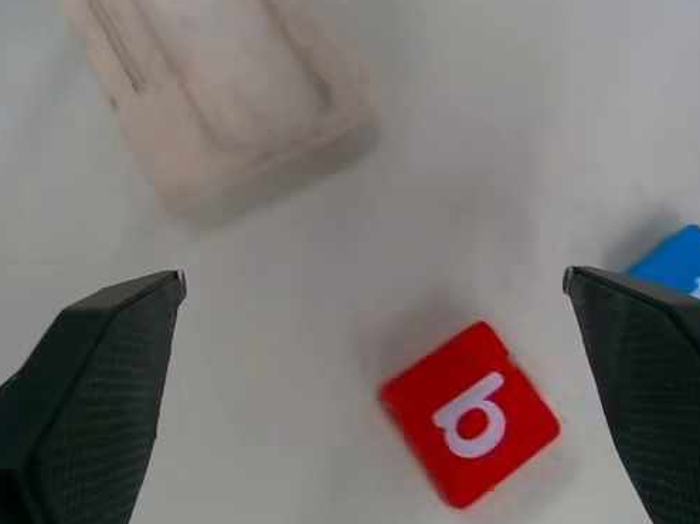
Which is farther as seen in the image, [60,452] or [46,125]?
[46,125]

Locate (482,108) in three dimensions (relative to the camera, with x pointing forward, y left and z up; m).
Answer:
(0.168, -0.040, 0.047)

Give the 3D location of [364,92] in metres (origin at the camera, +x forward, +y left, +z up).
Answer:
(0.166, -0.004, 0.051)

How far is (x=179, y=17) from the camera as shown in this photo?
16.5 centimetres

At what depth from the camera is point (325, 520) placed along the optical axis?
5.24 inches

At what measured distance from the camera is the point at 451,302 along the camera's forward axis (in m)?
0.150

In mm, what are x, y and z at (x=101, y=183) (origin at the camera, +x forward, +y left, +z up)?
(148, 66, 21)

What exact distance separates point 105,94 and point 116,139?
1.5 centimetres

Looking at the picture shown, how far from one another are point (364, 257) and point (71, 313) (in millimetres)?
86

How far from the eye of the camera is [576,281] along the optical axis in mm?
103

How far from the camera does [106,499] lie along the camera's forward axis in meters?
0.071

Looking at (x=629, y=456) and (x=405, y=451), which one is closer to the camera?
(x=629, y=456)

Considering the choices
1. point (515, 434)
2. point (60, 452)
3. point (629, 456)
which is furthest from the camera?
point (515, 434)

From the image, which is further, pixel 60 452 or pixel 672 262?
pixel 672 262

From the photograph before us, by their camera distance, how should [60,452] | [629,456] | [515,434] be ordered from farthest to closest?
1. [515,434]
2. [629,456]
3. [60,452]

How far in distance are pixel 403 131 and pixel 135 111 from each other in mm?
76

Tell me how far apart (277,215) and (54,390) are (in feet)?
0.307

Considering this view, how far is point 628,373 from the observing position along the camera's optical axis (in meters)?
0.084

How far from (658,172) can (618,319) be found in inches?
4.07

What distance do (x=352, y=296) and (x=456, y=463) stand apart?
4.8cm

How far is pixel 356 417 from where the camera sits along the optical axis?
0.455ft

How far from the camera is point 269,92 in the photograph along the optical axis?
0.529 feet

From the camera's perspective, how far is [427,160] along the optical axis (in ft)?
0.531
